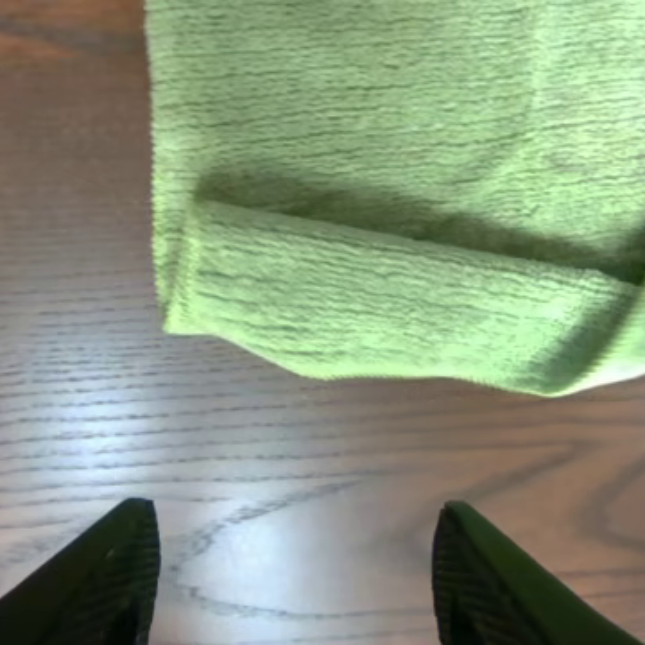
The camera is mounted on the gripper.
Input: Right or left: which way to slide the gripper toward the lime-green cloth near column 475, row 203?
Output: Looks like right.
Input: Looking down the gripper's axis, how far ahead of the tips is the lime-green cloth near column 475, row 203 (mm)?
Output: About 160 millimetres, forward only.
